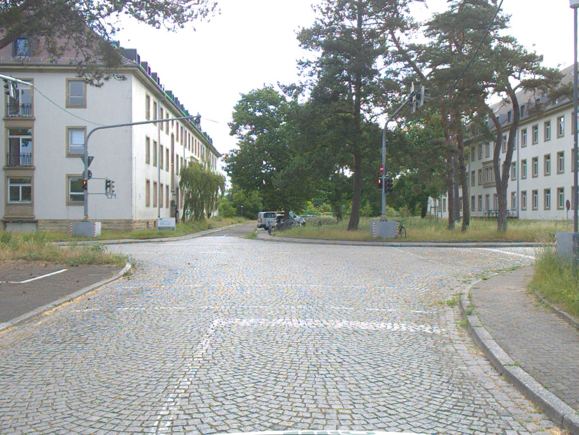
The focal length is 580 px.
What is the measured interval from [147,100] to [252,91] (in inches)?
425

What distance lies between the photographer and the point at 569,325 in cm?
776

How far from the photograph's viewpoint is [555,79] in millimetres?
30881

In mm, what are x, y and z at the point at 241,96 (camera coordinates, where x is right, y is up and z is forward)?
(-4408, 10583, 53930)

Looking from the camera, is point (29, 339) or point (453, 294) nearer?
point (29, 339)

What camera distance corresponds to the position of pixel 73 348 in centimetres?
679

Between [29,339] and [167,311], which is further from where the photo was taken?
[167,311]

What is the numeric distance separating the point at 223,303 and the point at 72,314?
241cm

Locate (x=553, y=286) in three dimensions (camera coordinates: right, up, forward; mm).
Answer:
(4506, -1129, 9914)

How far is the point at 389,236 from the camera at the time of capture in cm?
3328

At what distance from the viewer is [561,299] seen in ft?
30.4

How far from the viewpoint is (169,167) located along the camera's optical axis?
5937cm

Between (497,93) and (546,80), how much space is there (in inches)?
106

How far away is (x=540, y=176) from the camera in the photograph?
6407 centimetres

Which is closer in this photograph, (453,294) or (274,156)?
(453,294)

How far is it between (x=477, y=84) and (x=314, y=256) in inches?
586

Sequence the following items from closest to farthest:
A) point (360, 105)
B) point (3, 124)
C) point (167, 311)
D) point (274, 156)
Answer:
point (167, 311), point (360, 105), point (3, 124), point (274, 156)

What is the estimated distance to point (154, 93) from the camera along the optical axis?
5182cm

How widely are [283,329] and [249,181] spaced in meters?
44.9

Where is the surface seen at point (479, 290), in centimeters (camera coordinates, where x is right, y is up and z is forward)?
(375, -138, 1149)

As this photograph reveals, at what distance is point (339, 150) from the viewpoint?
36.6 meters

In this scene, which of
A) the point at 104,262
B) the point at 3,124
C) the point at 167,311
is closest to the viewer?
the point at 167,311

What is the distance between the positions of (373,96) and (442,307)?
3010 cm
